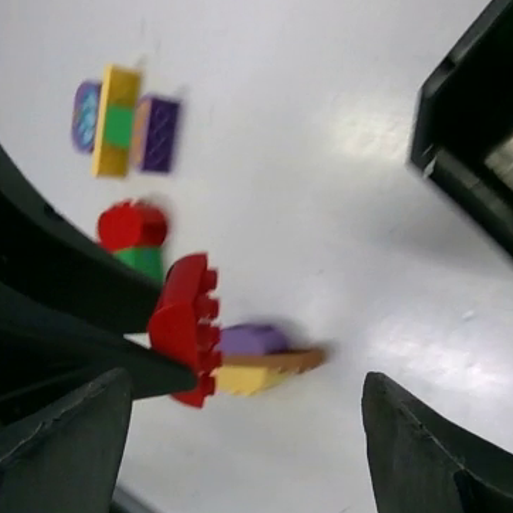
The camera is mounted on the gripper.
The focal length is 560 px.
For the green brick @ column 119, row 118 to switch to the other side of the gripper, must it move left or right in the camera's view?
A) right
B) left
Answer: A
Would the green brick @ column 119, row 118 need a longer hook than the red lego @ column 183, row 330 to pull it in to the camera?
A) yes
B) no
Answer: A
